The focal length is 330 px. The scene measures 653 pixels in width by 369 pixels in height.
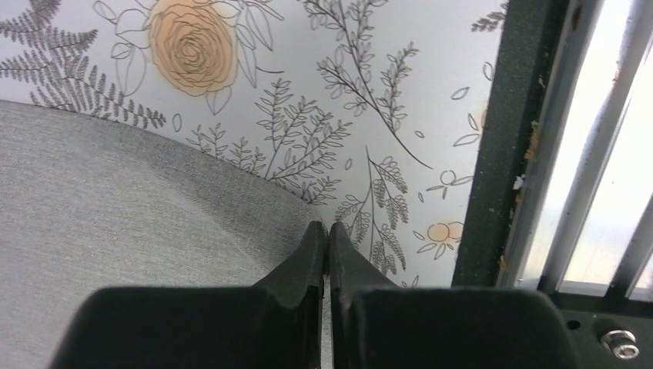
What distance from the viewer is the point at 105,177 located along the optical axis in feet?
0.59

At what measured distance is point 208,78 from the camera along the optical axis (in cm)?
14.5

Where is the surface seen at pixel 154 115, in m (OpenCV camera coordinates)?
(-0.084, -0.035, 0.159)

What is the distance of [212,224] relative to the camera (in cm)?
18.1

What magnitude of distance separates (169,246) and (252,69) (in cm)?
11.8

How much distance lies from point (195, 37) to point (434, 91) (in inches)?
3.97

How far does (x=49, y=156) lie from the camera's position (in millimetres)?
180

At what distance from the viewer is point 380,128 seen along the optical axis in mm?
142

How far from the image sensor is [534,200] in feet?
0.48

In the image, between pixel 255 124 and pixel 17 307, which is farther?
pixel 17 307

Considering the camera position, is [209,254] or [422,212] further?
[209,254]

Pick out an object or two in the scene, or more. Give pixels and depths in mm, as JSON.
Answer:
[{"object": "cloth", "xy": [115, 200], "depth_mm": 186}]

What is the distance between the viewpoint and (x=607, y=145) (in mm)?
127

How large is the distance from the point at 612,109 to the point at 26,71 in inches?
10.08

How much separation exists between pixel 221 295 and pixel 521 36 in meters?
0.15

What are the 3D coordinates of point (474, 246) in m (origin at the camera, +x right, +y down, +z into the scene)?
(0.077, 0.031, 0.177)

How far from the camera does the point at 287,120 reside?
0.484 feet

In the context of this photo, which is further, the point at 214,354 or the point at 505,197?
the point at 505,197
